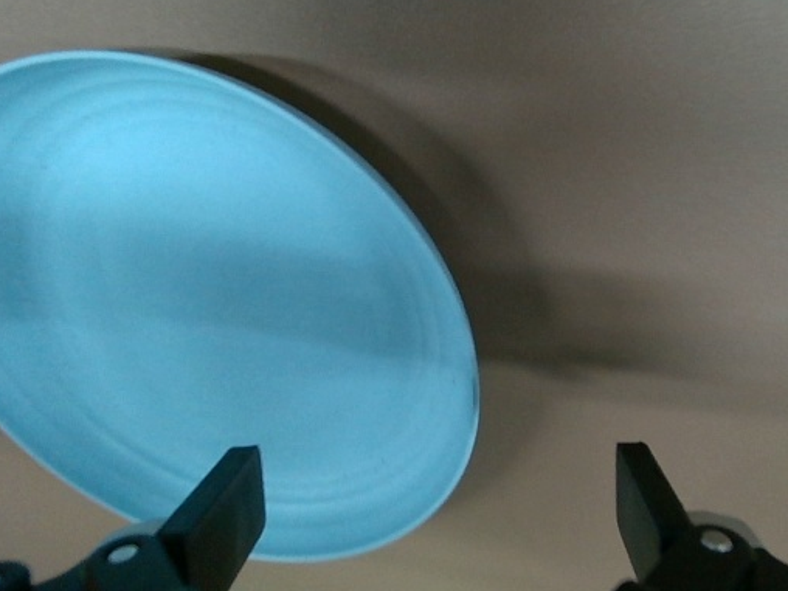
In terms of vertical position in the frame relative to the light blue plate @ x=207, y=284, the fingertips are further down.
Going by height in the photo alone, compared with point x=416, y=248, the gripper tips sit lower.
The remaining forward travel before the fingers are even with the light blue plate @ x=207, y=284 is 0.05 m.
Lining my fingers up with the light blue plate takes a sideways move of 0.09 m to the left.
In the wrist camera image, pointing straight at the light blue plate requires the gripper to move up.
